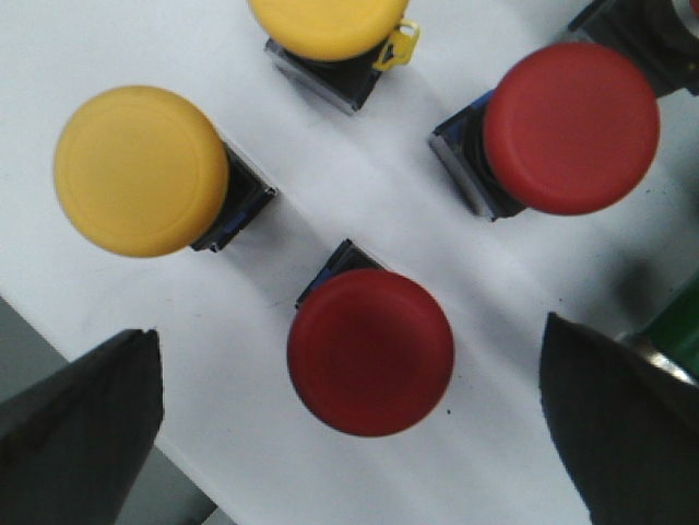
1. Looking at this photo, what's the depth of the spot at (180, 365)?
It's 7.7 in away.
2. From the camera's point of view, is the spot at (247, 462) more than 3 in away?
yep
3. At what distance from the camera does the spot at (191, 20) appear?
The camera is 7.5 in from the spot at (191, 20).
4. Estimate how far from the lens the spot at (551, 343) is.
Approximately 4.2 in.
